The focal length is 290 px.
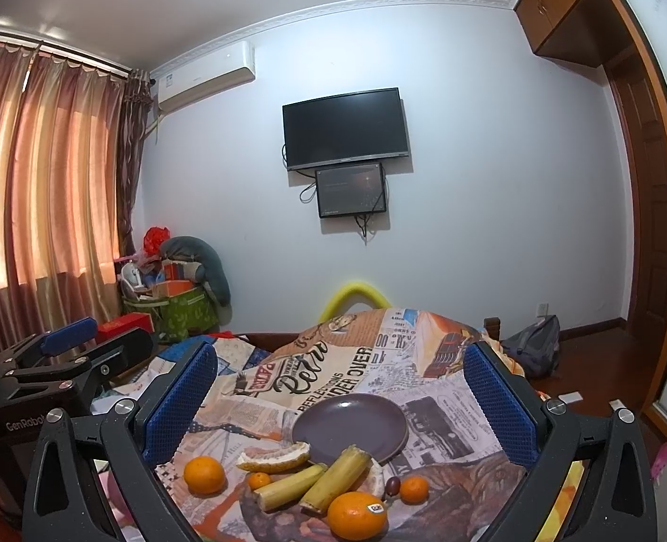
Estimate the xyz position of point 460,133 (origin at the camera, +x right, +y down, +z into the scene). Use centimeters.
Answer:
(76.4, -82.2, 149.9)

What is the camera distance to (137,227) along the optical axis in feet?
6.495

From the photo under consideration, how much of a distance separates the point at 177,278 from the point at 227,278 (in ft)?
1.192

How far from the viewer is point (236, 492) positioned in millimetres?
305

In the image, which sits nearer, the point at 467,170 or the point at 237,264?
the point at 467,170

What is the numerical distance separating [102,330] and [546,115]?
8.916 feet

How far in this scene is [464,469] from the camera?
0.320 metres

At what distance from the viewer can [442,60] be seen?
1421mm

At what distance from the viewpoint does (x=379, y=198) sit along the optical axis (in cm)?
159.2

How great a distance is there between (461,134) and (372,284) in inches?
42.56

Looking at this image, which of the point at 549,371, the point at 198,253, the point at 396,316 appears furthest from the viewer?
the point at 198,253

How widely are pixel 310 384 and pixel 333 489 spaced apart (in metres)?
0.376

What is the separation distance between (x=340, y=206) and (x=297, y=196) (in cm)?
30.1

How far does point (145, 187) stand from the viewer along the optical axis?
1980mm

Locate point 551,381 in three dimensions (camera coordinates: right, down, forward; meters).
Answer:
(1.225, 0.635, 1.224)

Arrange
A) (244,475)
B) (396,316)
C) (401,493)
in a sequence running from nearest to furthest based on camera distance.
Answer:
(401,493)
(244,475)
(396,316)

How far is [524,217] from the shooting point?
4.953 feet

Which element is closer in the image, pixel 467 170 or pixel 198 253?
pixel 467 170

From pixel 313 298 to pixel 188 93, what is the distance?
177.5 centimetres

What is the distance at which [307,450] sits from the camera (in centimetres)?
37.6

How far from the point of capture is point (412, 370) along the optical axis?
2.133 feet

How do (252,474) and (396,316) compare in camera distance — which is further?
(396,316)

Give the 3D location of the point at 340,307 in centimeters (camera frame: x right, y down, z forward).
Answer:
(4.5, 22.6, 179.9)
